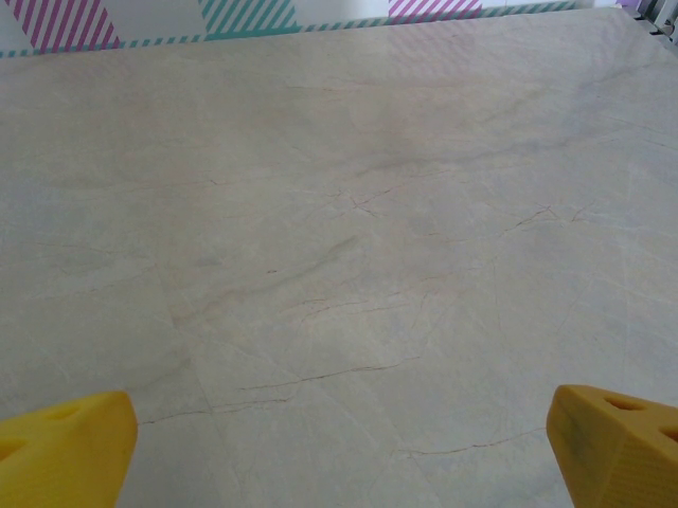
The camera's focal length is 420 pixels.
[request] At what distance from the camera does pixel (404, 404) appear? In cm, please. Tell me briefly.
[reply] Relative to the camera, pixel (404, 404) sits at a depth of 15.9 cm.
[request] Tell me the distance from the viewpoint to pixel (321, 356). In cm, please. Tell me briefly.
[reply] Looking through the camera, pixel (321, 356) is about 17.4 cm away.
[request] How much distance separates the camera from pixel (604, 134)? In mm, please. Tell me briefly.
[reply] The depth of pixel (604, 134) is 255 mm.
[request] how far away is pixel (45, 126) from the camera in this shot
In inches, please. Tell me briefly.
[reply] In this image, the depth of pixel (45, 126) is roughly 11.7 in.
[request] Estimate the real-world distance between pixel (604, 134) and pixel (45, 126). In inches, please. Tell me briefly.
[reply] Measured point to point, pixel (604, 134) and pixel (45, 126) are 14.9 in apart.
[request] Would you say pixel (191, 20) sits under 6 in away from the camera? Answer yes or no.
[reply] no
